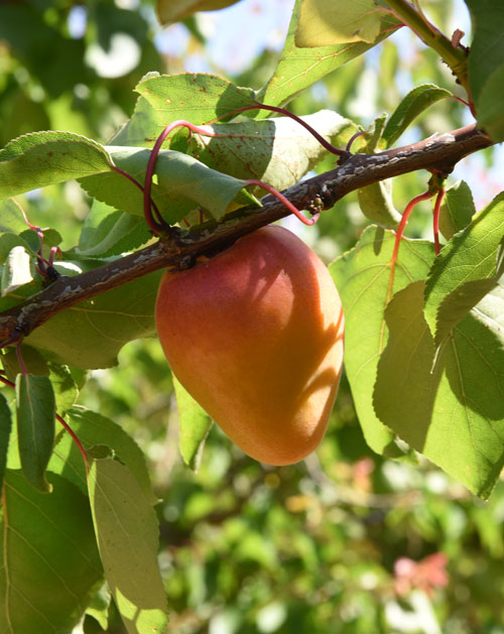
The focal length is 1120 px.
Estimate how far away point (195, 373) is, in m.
0.257
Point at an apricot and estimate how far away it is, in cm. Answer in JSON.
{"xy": [257, 342], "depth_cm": 25.1}
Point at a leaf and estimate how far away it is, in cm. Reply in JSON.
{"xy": [370, 315], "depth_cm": 31.0}
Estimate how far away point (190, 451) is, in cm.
30.9
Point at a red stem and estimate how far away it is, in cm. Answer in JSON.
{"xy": [295, 119], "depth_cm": 28.3}
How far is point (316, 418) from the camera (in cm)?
26.6
